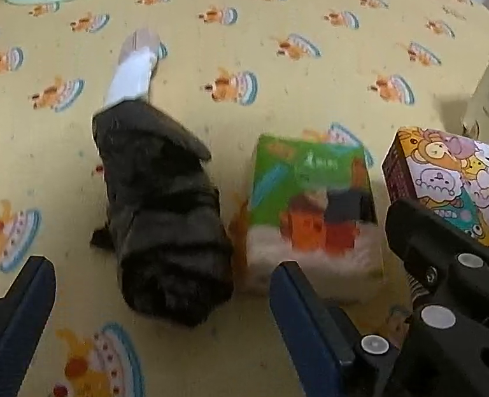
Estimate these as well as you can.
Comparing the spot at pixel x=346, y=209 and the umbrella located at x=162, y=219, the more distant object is the spot at pixel x=346, y=209.
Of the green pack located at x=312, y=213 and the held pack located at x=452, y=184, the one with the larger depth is the green pack.
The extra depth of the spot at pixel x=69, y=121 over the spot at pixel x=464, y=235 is 0.122 metres.
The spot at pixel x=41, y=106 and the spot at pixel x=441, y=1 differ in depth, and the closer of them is the spot at pixel x=41, y=106.
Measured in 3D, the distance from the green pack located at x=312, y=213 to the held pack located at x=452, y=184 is 0.056 metres.
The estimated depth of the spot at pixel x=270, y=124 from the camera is 0.226 metres.
